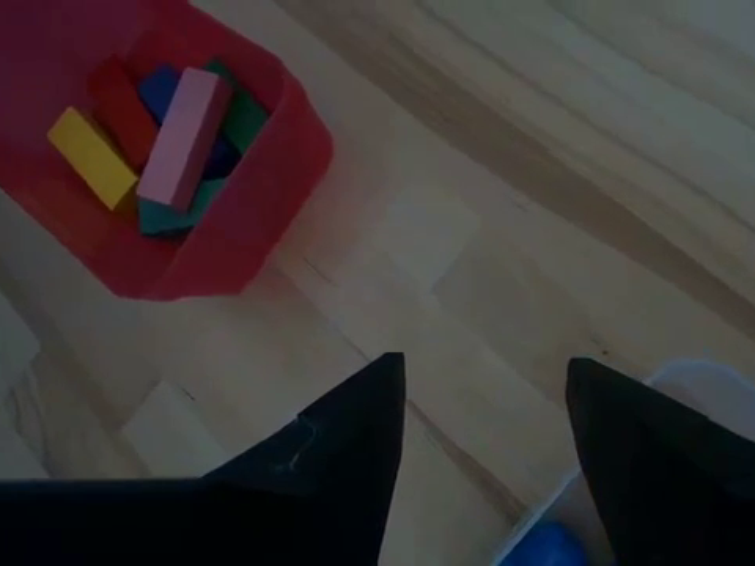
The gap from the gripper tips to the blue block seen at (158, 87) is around 29.0 cm.
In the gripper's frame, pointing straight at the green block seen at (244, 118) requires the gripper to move up.
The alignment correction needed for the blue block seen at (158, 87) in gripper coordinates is 17.8 cm left and 6.0 cm up.
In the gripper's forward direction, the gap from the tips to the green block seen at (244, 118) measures 19.9 cm.
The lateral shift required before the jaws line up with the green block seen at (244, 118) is 12.1 cm left.
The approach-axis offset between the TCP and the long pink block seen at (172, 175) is 17.5 cm.
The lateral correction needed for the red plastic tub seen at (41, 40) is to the left.
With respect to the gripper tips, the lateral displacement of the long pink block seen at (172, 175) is 15.4 cm left.
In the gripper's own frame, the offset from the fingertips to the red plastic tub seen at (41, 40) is 23.9 cm left, 8.5 cm up and 22.1 cm forward.
